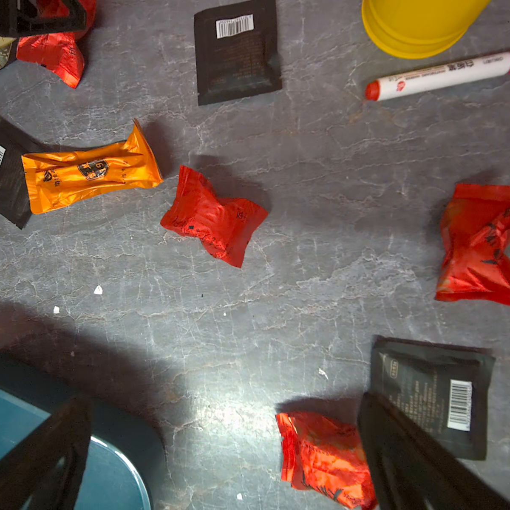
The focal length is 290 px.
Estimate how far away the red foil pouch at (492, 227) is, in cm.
21.6
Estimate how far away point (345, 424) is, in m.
0.233
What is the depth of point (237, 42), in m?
0.274
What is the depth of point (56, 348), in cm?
28.8
